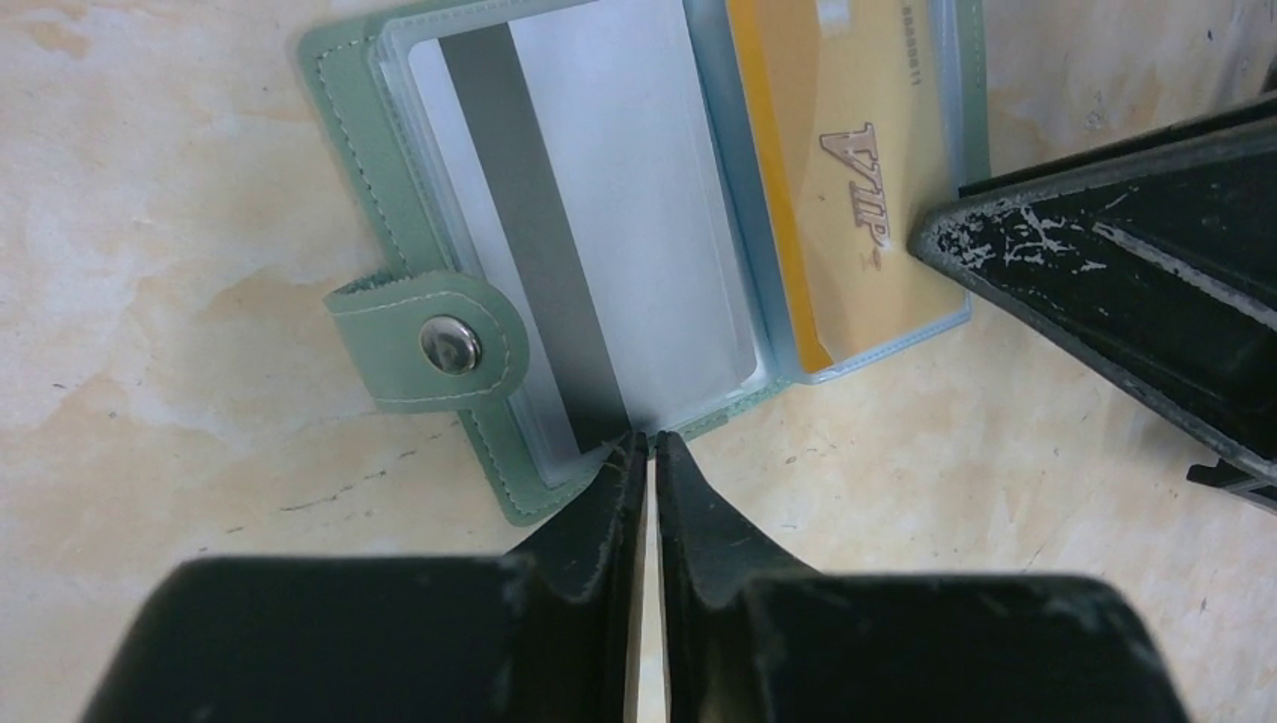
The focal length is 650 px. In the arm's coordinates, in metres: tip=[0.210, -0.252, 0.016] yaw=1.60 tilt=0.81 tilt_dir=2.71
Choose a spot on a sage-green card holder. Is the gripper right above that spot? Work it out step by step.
Sage-green card holder: pixel (556, 320)
Spot straight below the gripper: (636, 438)
Offset right in the picture ≈ -0.022 m
Offset up in the picture ≈ 0.030 m
Picture right, in the arm's axes = (cos(yaw), sin(yaw)) = (cos(1.60), sin(1.60)) = (-0.029, 1.000)
Picture up, in the arm's axes = (-sin(yaw), cos(yaw)) = (-1.000, -0.029)
Move = offset right * picture right + offset up * picture up = -0.022 * (-0.029, 1.000) + 0.030 * (-1.000, -0.029) = (-0.029, -0.023) m
New position = tip + move = (0.210, -0.252) + (-0.029, -0.023) = (0.181, -0.275) m
Length of the move = sqrt((-0.029)^2 + (-0.023)^2) = 0.037 m
Lined up (within 0.02 m)? 0.037 >= 0.02, so no
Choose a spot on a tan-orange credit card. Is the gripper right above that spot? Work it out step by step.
Tan-orange credit card: pixel (836, 56)
Spot straight below the gripper: (636, 438)
Offset right in the picture ≈ 0.040 m
Offset up in the picture ≈ 0.087 m
Picture right, in the arm's axes = (cos(yaw), sin(yaw)) = (cos(1.60), sin(1.60)) = (-0.029, 1.000)
Picture up, in the arm's axes = (-sin(yaw), cos(yaw)) = (-1.000, -0.029)
Move = offset right * picture right + offset up * picture up = 0.040 * (-0.029, 1.000) + 0.087 * (-1.000, -0.029) = (-0.088, 0.037) m
New position = tip + move = (0.210, -0.252) + (-0.088, 0.037) = (0.122, -0.215) m
Length of the move = sqrt((-0.088)^2 + 0.037^2) = 0.095 m
Lined up (within 0.02 m)? 0.095 >= 0.02, so no
